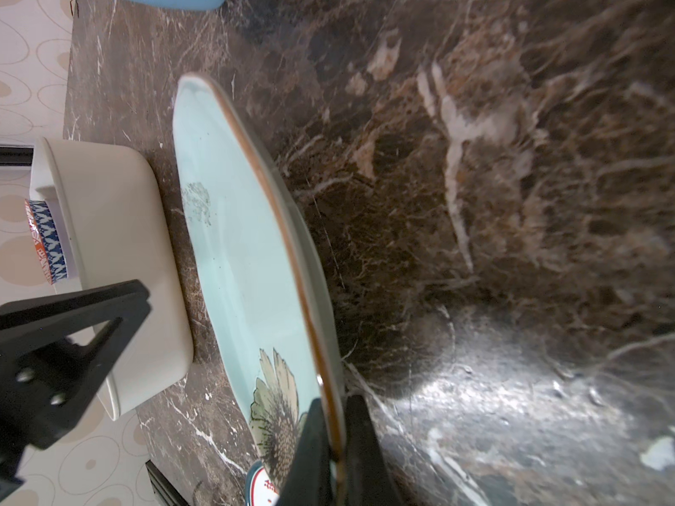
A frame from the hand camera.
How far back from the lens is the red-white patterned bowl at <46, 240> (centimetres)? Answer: 37.8 centimetres
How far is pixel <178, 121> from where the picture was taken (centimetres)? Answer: 14.1 centimetres
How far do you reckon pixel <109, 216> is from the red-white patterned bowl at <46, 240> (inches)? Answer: 9.0 inches
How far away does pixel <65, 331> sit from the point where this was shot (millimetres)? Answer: 163 millimetres
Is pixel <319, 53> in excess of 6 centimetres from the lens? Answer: yes
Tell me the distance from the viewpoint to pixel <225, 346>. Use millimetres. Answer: 213 millimetres
